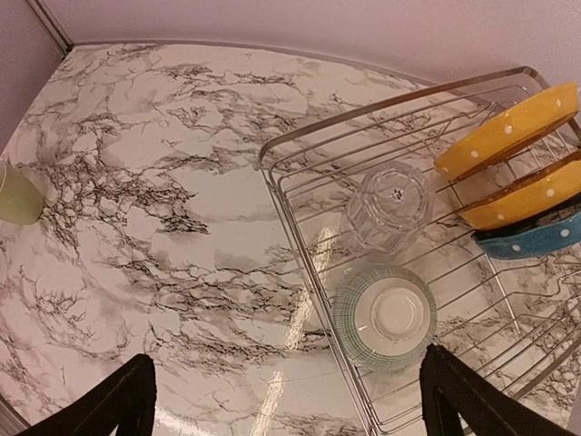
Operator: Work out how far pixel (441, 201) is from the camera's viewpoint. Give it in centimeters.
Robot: Approx. 36.2 centimeters
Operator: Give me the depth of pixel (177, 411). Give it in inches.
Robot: Approx. 11.8 inches
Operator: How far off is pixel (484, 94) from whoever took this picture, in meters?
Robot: Approx. 0.406 meters
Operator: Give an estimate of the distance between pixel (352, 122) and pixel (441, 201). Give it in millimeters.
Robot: Approx. 160 millimeters
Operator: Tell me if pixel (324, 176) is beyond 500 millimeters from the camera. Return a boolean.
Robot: False
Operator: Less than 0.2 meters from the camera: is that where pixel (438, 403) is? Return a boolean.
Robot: True
